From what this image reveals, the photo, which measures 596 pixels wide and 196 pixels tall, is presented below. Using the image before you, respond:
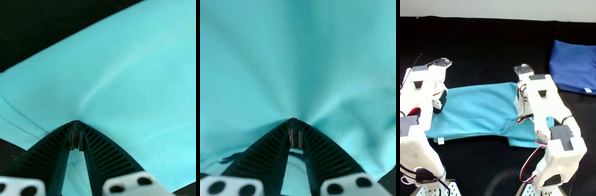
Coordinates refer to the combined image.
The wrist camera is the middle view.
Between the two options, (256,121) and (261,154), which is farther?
(256,121)

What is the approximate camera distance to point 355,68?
10.6cm

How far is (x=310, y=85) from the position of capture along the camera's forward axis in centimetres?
11.5

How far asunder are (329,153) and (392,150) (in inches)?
2.33

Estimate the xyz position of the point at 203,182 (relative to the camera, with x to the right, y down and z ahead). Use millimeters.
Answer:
(-38, 34, 78)

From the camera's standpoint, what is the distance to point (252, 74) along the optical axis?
114 millimetres

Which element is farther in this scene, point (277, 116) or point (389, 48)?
point (277, 116)

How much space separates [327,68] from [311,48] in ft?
0.05

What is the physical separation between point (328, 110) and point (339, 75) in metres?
0.03

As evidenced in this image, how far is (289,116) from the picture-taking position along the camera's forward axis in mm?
127

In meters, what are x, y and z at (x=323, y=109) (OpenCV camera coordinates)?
(0.017, 0.007, 0.122)

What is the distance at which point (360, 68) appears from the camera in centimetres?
10.6

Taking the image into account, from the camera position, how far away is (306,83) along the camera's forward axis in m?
0.11

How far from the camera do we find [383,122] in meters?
0.12

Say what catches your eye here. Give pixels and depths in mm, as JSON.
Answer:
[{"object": "teal shirt", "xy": [298, 61], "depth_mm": 108}]

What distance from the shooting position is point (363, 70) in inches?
4.19

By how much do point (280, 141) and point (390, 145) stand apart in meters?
0.08

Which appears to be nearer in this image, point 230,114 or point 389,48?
point 389,48
